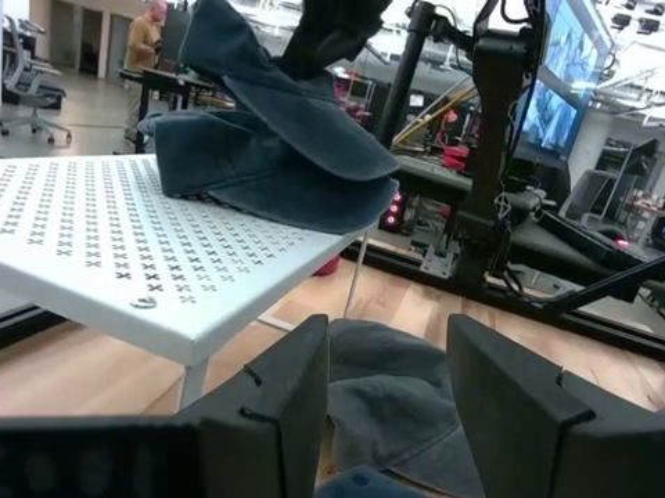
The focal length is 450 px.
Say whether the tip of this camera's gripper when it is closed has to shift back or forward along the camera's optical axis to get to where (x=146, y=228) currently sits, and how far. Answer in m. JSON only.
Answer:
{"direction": "forward", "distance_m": 0.139}

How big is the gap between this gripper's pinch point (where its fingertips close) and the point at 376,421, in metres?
0.254

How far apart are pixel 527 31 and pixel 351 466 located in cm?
52.6

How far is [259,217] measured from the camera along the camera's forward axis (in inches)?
12.64

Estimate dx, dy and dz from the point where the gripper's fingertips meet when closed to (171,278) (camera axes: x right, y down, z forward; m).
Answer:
(-0.085, -0.006, 0.091)

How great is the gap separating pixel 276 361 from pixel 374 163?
0.944 feet

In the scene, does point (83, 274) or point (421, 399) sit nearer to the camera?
point (83, 274)

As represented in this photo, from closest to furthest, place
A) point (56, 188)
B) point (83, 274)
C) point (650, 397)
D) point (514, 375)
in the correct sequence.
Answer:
point (514, 375)
point (83, 274)
point (56, 188)
point (650, 397)

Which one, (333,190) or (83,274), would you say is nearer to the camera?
(83,274)

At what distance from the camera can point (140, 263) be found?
0.209 metres

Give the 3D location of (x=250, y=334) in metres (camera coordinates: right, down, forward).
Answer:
(-0.083, 0.086, 0.458)

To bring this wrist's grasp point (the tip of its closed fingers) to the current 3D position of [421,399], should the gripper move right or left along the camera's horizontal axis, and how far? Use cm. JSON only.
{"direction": "right", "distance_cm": 5.6}

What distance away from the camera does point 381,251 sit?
74.2cm

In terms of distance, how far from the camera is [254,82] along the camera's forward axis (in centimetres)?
32.1

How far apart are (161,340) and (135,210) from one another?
134 millimetres

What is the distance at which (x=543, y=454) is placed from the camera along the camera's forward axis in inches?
2.43

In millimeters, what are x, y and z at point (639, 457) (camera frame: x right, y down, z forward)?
(31, 21, 44)

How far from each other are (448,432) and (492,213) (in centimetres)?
41.0

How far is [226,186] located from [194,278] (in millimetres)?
138

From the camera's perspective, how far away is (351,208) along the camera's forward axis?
35.2cm

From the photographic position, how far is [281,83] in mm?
326

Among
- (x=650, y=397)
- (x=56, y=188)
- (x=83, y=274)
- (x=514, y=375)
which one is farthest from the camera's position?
(x=650, y=397)

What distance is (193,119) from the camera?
323mm

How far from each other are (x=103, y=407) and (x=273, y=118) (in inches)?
9.48

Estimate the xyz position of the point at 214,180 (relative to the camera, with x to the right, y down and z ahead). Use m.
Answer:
(-0.085, -0.050, 0.328)

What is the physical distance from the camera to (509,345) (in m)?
0.084

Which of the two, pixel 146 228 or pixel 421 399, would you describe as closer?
pixel 146 228
